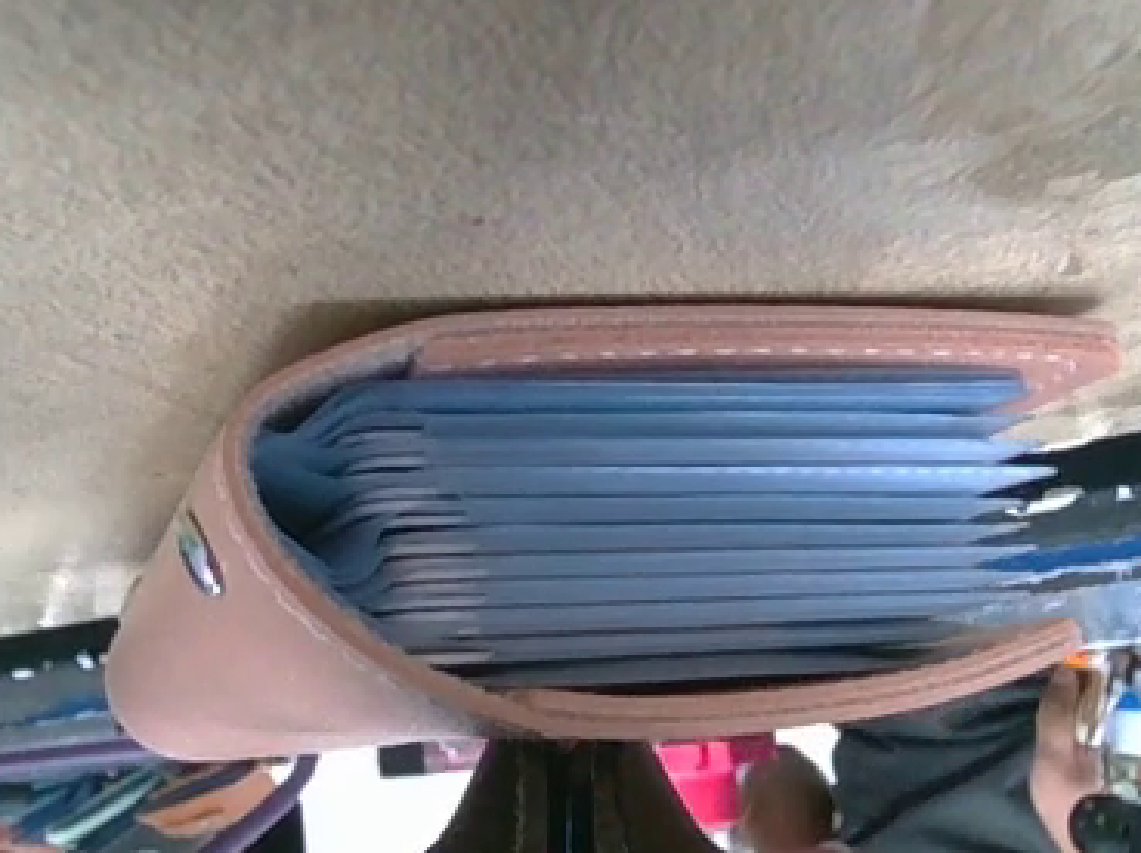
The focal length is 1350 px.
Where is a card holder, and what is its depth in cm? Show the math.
Pixel: (326, 647)
Opposite edges: (601, 307), (620, 736)
Size in pixels = √((620 - 601)² + (736 - 307)²) = 429 px
Actual size ≈ 2.9 cm
Distance from the camera = focal length × actual size / size in pixels = 1350 × 2.9 / 429 = 9.1 cm
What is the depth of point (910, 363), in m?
0.104
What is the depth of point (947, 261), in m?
0.096
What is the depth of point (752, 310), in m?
0.096
